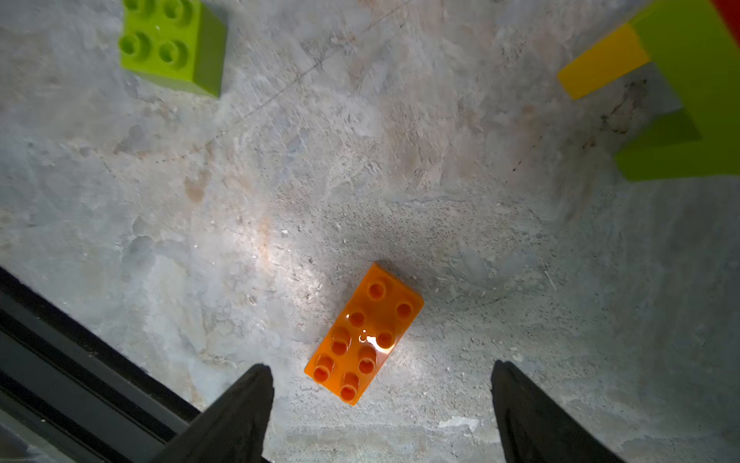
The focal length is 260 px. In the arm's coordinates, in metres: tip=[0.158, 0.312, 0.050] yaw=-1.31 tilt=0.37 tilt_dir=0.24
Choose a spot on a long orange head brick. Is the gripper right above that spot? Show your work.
Long orange head brick: pixel (384, 306)
Where the gripper would land: (378, 333)
Error right in the image ≈ 0.003 m
Error up in the image ≈ 0.013 m
Image right, in the arm's axes = (cos(yaw), sin(yaw)) = (cos(-1.31), sin(-1.31)) = (0.258, -0.966)
Image up, in the arm's axes = (-sin(yaw), cos(yaw)) = (0.966, 0.258)
Move = error right · image right + error up · image up = 0.003 · (0.258, -0.966) + 0.013 · (0.966, 0.258) = (0.013, 0.000) m
Target = tip + move = (0.158, 0.312) + (0.013, 0.000) = (0.171, 0.312) m
Distance to move = √(0.013² + 0.000²) = 0.013 m
Lined up (within 0.02 m)? 0.013 < 0.02, so yes
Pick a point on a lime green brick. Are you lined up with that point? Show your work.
Lime green brick: pixel (173, 39)
Where the gripper would land: (378, 333)
Error right in the image ≈ -0.087 m
Error up in the image ≈ 0.124 m
Image right, in the arm's axes = (cos(yaw), sin(yaw)) = (cos(-1.31), sin(-1.31)) = (0.258, -0.966)
Image up, in the arm's axes = (-sin(yaw), cos(yaw)) = (0.966, 0.258)
Move = error right · image right + error up · image up = -0.087 · (0.258, -0.966) + 0.124 · (0.966, 0.258) = (0.097, 0.116) m
Target = tip + move = (0.158, 0.312) + (0.097, 0.116) = (0.255, 0.428) m
Distance to move = √(0.097² + 0.116²) = 0.151 m
Lined up (within 0.02 m)? 0.151 ≥ 0.02, so no
